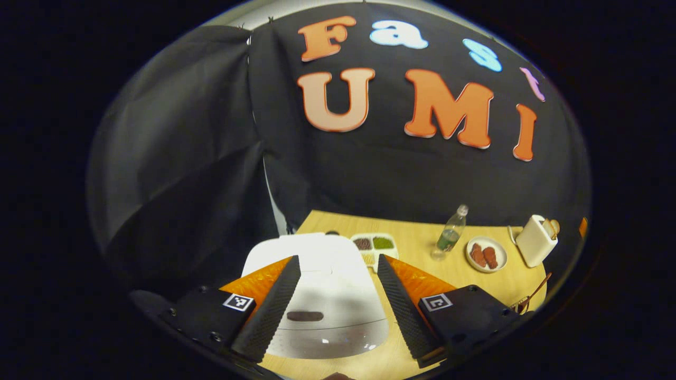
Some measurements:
The distance between the lens and pixel (x=370, y=107) is 55.4 cm.
Looking through the camera, pixel (x=374, y=77) is about 47.6 cm away.
The distance from the camera to pixel (x=456, y=146) is 48.9 cm.
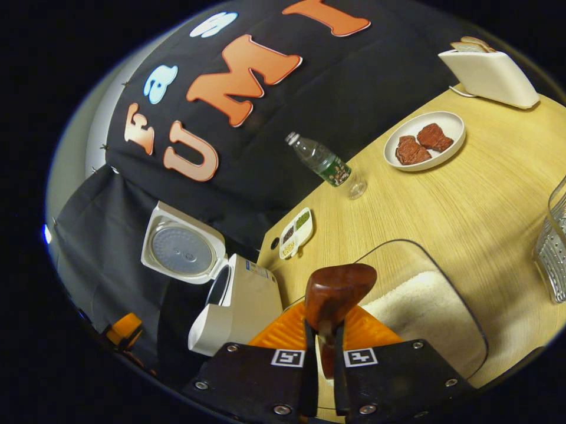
The distance between the lens and pixel (x=454, y=331) is 9.3 cm.
Looking through the camera, pixel (x=263, y=277) is about 42.7 cm away.
The distance from the camera to pixel (x=431, y=110) is 32.9 cm.
